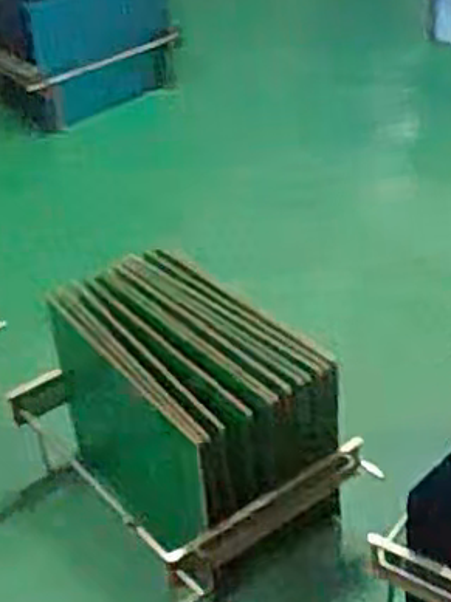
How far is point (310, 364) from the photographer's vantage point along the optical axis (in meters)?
1.762

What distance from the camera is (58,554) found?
188.6 cm

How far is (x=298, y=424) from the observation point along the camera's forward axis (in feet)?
5.914

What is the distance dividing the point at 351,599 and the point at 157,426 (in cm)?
48.9

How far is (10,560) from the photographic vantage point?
188.3 cm

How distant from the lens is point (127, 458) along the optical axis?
1.924m

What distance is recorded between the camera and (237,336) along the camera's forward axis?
183.2cm

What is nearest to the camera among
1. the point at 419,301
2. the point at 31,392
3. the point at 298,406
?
the point at 298,406

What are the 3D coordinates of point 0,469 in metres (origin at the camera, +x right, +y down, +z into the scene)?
(-0.452, 0.340, 1.977)

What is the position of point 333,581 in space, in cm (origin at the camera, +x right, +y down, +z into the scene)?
(20.5, 52.9, 185.1)

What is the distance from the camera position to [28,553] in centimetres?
188.7

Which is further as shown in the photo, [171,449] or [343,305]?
[343,305]

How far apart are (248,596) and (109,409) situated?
0.451m

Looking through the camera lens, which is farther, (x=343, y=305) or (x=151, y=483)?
(x=343, y=305)

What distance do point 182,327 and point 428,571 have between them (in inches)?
25.05

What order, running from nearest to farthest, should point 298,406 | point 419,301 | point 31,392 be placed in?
point 298,406 → point 31,392 → point 419,301

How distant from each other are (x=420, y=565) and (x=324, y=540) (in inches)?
14.38

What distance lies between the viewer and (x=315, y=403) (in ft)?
5.857

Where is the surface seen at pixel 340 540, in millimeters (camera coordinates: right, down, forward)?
(221, 462, 1896)

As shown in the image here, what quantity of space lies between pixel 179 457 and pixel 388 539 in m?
0.466

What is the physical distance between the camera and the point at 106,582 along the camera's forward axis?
1855 mm

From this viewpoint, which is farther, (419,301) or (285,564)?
(419,301)

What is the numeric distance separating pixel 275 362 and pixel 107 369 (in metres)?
0.348
